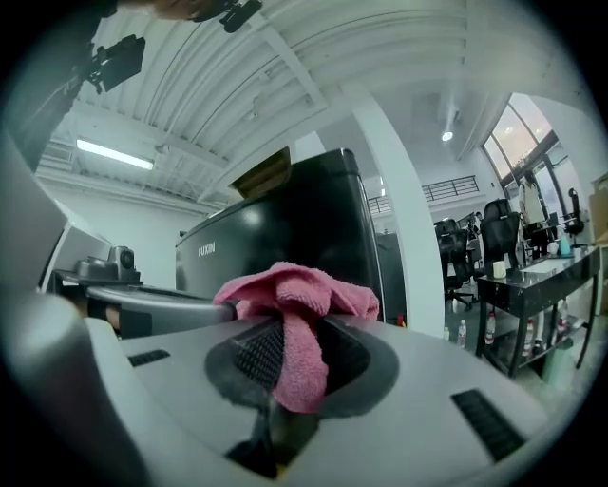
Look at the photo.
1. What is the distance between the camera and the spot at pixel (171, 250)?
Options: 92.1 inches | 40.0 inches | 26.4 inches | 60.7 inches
92.1 inches
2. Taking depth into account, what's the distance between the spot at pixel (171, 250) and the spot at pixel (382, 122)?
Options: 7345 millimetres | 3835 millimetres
3835 millimetres
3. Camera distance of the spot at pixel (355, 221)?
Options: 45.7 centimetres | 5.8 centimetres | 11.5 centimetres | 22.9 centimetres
11.5 centimetres
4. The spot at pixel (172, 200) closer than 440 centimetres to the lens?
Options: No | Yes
Yes
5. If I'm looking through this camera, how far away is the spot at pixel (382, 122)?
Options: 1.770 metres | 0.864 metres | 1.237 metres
0.864 metres
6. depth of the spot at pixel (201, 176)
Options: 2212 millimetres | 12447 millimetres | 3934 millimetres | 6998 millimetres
2212 millimetres
